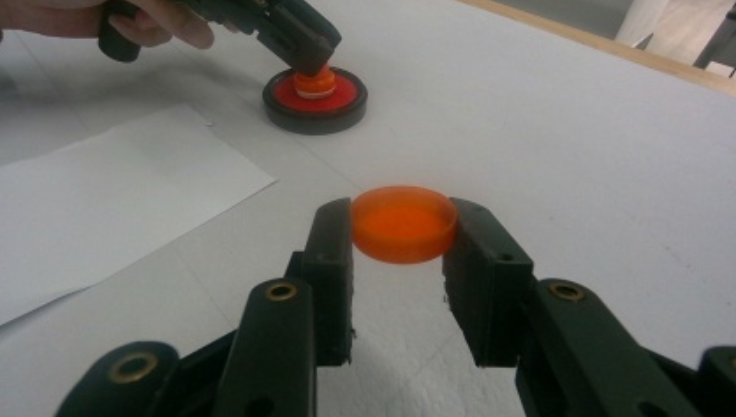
At what distance from the camera does the point at column 178, row 336 appear? In cm, please. Digits only. 14.4
How far is it from the point at column 67, row 108 over to the point at column 669, row 298? In cm, please. Digits only. 35.2
the depth at the point at column 67, row 108? In cm, please. Digits only. 24.5
For this image, is the camera closer to the point at column 717, row 340 or not, when compared with the point at column 113, row 29? yes
For my depth test, please say which of the point at column 264, row 125 and the point at column 439, row 95 is the farther object. point at column 439, row 95
Give the depth of the point at column 669, row 298 relative to the camera. In cm, please. Digits only. 16.7
What is the distance between the point at column 113, row 29 and the point at column 264, row 125, measured point to point? In cm, please. Digits only. 11.2
